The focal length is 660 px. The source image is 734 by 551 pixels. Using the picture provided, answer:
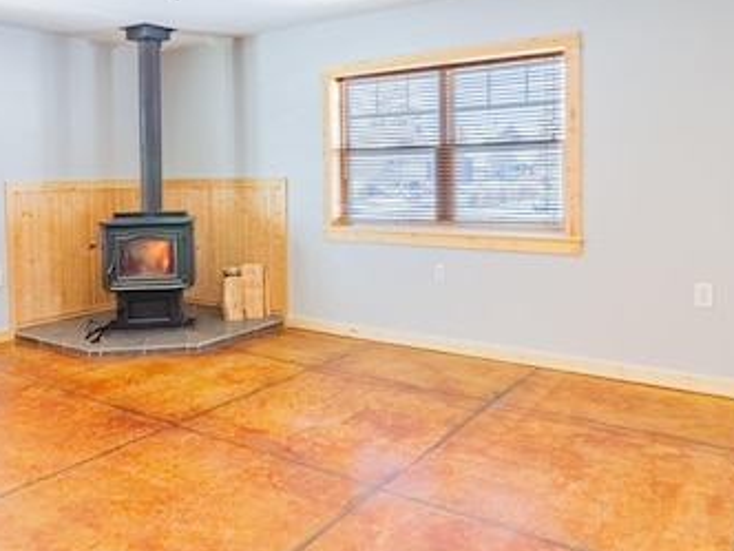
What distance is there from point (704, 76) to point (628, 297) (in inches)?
52.6

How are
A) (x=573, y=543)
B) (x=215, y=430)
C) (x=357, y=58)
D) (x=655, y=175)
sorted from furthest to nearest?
(x=357, y=58) > (x=655, y=175) > (x=215, y=430) > (x=573, y=543)

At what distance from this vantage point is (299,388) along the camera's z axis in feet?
13.0

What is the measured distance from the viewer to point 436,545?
2.38 meters

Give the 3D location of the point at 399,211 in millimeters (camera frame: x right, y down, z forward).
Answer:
(231, -507, 5032)

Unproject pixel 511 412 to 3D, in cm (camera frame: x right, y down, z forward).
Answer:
(75, 70, 365)

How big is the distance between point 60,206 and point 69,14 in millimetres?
1644

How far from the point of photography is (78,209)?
18.0ft

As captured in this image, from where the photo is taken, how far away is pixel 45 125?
515 centimetres

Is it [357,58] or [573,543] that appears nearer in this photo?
[573,543]

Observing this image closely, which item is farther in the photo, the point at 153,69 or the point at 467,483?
the point at 153,69

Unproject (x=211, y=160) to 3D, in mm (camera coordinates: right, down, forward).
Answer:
(-1461, -1082, 5927)

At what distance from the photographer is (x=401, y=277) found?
16.3 ft

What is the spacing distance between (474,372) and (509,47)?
2.12m

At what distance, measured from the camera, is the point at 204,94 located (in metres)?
5.87

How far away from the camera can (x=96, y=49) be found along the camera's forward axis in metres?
5.47

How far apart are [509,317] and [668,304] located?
0.96 metres

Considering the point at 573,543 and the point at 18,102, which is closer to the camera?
the point at 573,543

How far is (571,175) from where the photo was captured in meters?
4.21

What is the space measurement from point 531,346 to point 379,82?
2.21m

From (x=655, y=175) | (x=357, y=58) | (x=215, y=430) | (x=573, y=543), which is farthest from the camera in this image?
(x=357, y=58)

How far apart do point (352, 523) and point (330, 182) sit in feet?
10.4

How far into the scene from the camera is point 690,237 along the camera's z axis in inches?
155
